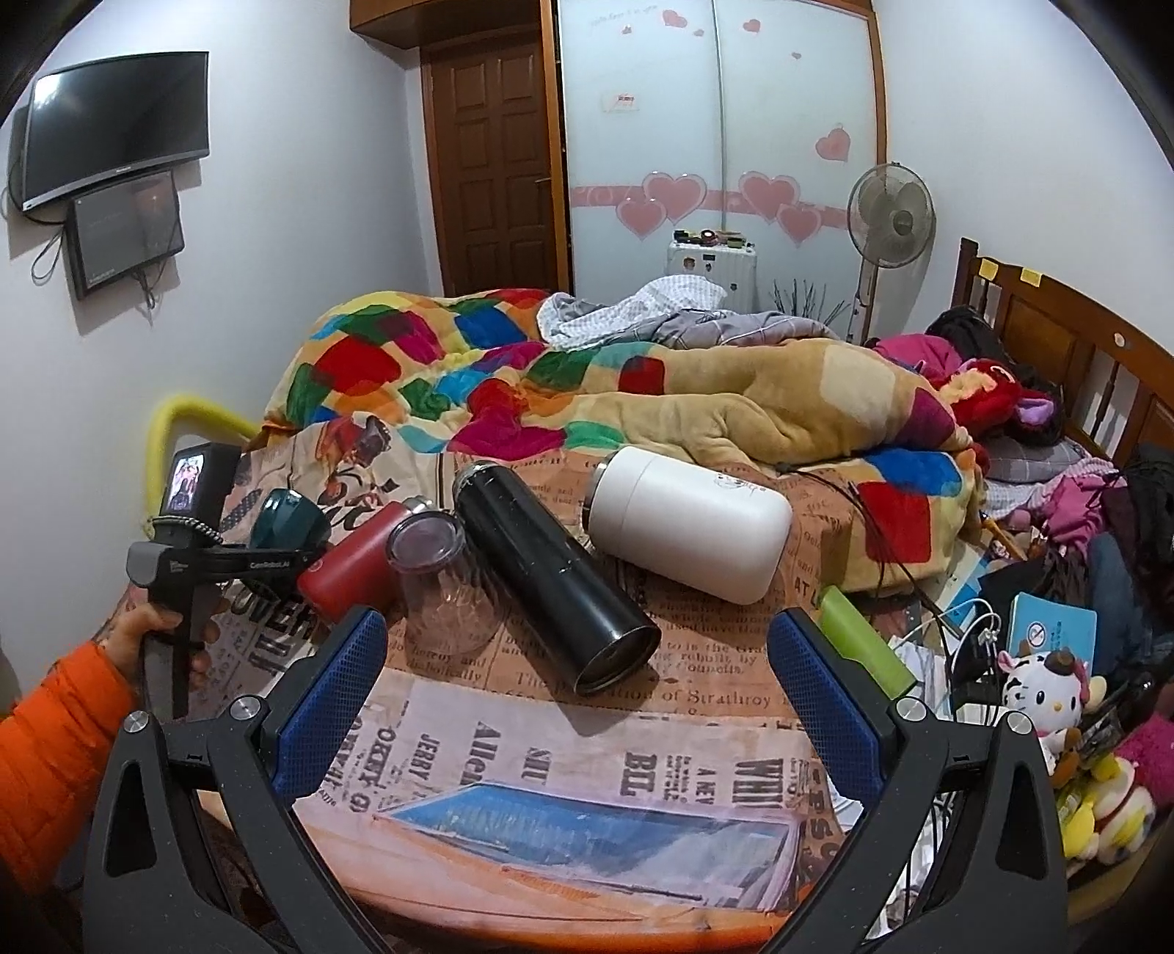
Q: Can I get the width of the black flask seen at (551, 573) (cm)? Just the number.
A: 5.7
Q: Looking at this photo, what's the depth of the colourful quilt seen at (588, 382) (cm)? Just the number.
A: 78.4
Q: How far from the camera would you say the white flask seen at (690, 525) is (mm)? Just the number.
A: 285
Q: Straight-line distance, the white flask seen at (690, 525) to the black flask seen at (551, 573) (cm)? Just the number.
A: 9.4
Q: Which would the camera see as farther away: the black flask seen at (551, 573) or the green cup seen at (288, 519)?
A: green cup
